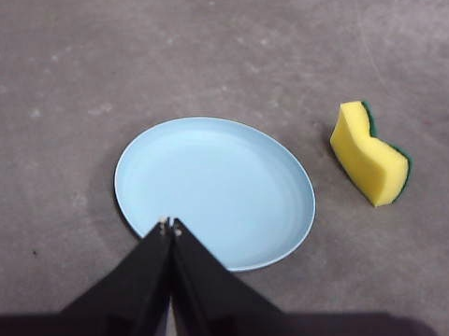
I'd like the distance from the camera to the cloth. No need to be exact. -> 0.44 metres.
So how long's the cloth? No need to be exact. -> 0.10 metres.
Depth of the plate from the viewer? No need to be exact. -> 0.45 metres.
